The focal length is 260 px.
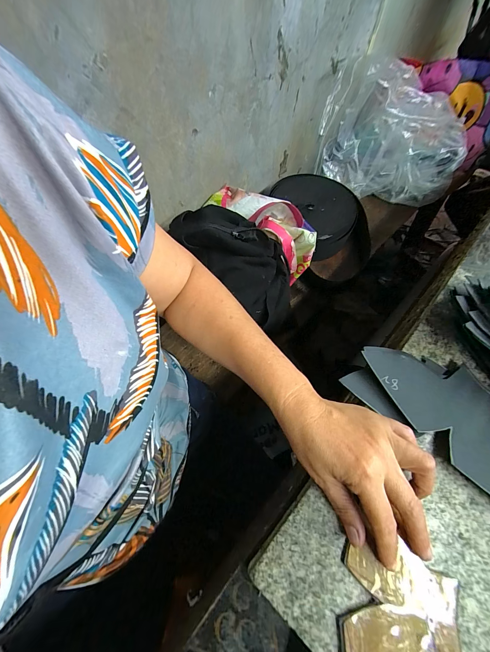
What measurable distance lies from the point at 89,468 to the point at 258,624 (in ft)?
0.626

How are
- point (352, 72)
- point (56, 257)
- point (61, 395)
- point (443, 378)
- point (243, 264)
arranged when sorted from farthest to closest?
1. point (352, 72)
2. point (243, 264)
3. point (443, 378)
4. point (61, 395)
5. point (56, 257)

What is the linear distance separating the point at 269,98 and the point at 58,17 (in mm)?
393

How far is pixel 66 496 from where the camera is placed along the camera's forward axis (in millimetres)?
189

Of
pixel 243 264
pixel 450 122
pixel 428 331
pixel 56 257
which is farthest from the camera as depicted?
pixel 450 122

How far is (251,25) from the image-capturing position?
42.6 cm

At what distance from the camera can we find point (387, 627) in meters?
0.194

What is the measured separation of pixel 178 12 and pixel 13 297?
1.524 feet

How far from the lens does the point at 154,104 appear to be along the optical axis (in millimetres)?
386

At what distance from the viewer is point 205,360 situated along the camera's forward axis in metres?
0.580

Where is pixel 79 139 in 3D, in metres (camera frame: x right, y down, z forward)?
(-0.105, -0.119, 0.162)

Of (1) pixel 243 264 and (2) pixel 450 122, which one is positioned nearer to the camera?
(1) pixel 243 264

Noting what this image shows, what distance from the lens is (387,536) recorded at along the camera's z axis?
7.60 inches

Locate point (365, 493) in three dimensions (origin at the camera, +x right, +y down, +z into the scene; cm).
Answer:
(9.3, 12.9, 19.7)

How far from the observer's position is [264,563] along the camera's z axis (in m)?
0.215

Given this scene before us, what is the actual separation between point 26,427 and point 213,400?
35.6 cm

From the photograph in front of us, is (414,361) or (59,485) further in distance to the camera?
(414,361)

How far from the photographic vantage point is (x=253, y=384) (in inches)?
10.43

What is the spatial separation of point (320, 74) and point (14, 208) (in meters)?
0.747

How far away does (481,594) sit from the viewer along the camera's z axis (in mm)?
204

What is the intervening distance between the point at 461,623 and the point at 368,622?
2.85 inches

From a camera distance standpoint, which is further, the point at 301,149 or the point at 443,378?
the point at 301,149

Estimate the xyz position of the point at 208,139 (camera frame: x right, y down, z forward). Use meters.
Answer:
(-0.071, -0.360, 0.494)
